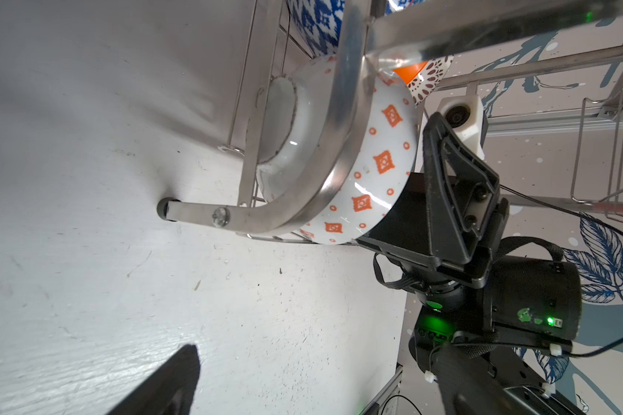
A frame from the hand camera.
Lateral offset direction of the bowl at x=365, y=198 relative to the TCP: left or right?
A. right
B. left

A

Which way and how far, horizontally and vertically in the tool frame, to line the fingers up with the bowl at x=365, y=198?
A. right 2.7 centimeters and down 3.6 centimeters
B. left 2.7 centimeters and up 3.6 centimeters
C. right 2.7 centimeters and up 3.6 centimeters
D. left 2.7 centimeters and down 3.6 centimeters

C

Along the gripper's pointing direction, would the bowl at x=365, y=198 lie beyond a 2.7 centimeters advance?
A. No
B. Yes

B

